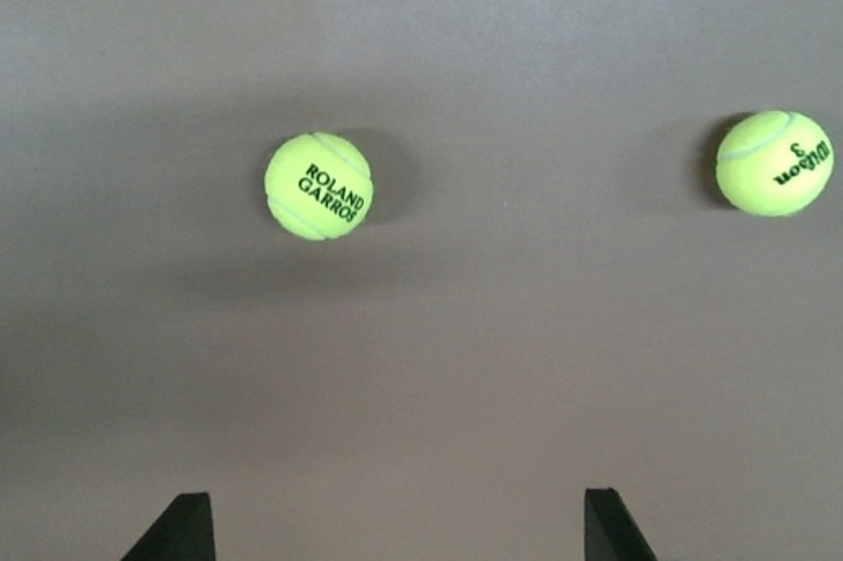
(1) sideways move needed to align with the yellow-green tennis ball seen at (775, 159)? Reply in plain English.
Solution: The lateral shift required before the jaws line up with the yellow-green tennis ball seen at (775, 159) is 0.219 metres right.
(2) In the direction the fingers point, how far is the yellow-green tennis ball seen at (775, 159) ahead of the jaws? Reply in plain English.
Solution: Ignoring sideways offset, the yellow-green tennis ball seen at (775, 159) is ahead of the fingertips along the tool axis by 0.233 metres.
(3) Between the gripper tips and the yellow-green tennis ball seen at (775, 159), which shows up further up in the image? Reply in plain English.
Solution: The yellow-green tennis ball seen at (775, 159) is further up in the image.
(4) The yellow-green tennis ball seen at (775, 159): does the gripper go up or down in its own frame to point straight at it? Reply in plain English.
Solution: To aim directly at the yellow-green tennis ball seen at (775, 159), the end effector must shift, in its own frame, up.
